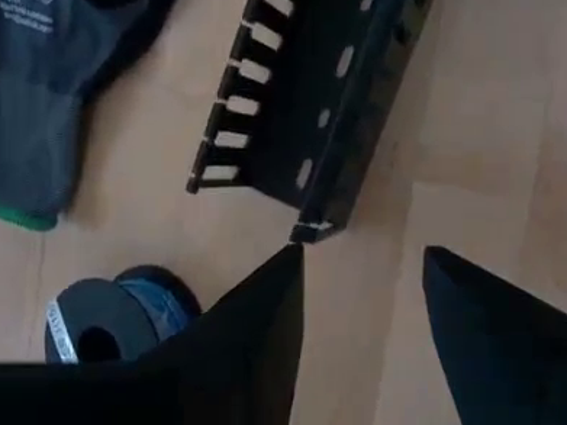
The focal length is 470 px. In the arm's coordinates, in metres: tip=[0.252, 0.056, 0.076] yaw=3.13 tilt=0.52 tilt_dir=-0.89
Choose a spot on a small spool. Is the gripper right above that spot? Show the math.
Small spool: at (106, 324)
Spot straight below the gripper: (426, 239)
Offset right in the picture ≈ -0.134 m
Offset up in the picture ≈ -0.039 m
Picture right, in the arm's axes = (cos(yaw), sin(yaw)) = (cos(3.13), sin(3.13)) = (-1.000, 0.012)
Picture up, in the arm's axes = (-sin(yaw), cos(yaw)) = (-0.012, -1.000)
Move = offset right × picture right + offset up × picture up = -0.134 × (-1.000, 0.012) + (-0.039) × (-0.012, -1.000) = (0.134, 0.037) m
Target = tip + move = (0.252, 0.056) + (0.134, 0.037) = (0.386, 0.093) m
Length of the move = √(0.134² + 0.037²) = 0.139 m
Lined up (within 0.02 m)? 0.139 ≥ 0.02, so no
